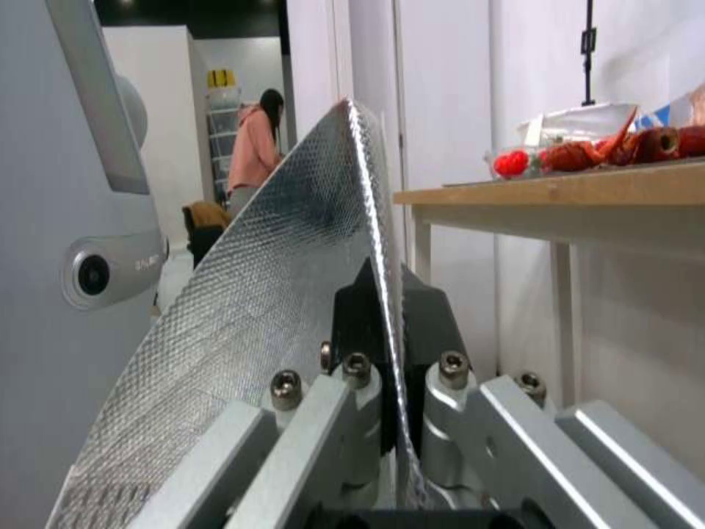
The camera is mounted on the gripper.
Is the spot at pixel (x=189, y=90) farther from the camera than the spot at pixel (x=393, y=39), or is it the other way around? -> The spot at pixel (x=189, y=90).
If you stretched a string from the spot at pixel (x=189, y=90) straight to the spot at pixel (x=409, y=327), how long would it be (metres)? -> Around 3.82m.
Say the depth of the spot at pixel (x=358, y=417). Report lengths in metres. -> Around 0.09m.
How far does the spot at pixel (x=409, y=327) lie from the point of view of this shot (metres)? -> Around 0.11m.
